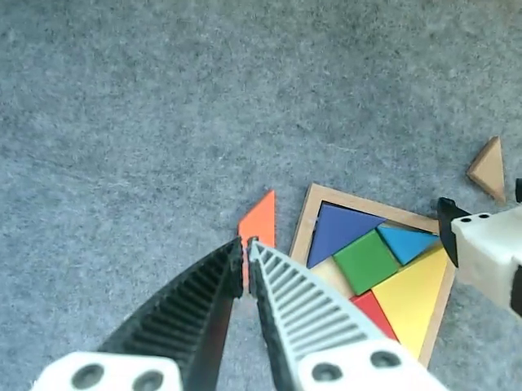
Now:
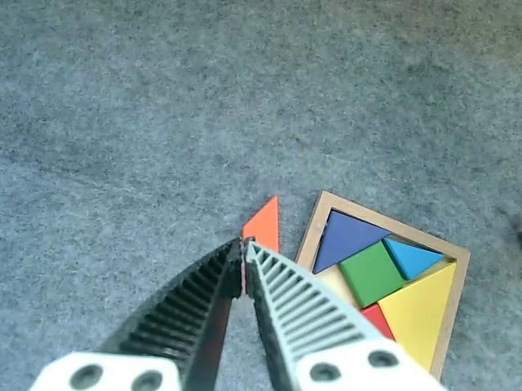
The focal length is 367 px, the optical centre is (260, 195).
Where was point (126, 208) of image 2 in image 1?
[122, 203]
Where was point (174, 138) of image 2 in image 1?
[167, 128]
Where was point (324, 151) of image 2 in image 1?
[326, 139]
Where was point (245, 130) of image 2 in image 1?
[241, 118]
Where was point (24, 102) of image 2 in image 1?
[6, 91]
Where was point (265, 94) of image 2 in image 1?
[264, 73]
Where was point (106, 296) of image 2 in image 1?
[110, 288]
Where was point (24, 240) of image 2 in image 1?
[27, 236]
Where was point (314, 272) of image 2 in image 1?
[309, 265]
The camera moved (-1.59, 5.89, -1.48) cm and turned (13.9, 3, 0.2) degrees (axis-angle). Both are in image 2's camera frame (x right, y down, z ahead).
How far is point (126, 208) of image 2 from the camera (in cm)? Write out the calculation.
Same point in image 1: (122, 203)
Lens distortion: small
With the camera's turn undone = (122, 203) rotated by (-13.9, -3, -0.2) degrees = (94, 296)
Parallax in y = 296 - 208 = 88 px
Pixels from centre = 296 - 195 = 101 px
Depth = (focal length · move down - pixels from centre · move ahead) / parallax = (367 · 5.89 - 101 · (-1.48)) / 88 = (2161.63 - (-149.48)) / 88 = 2311.11 / 88 = 26.3 cm
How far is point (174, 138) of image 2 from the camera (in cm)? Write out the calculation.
Same point in image 1: (167, 128)
Lens distortion: small
With the camera's turn undone = (167, 128) rotated by (-13.9, -3, -0.2) degrees = (148, 218)
Parallax in y = 218 - 138 = 80 px
Pixels from centre = 218 - 195 = 23 px
Depth = (focal length · move down - pixels from centre · move ahead) / parallax = (367 · 5.89 - 23 · (-1.48)) / 80 = (2161.63 - (-34.04)) / 80 = 2195.67 / 80 = 27.4 cm
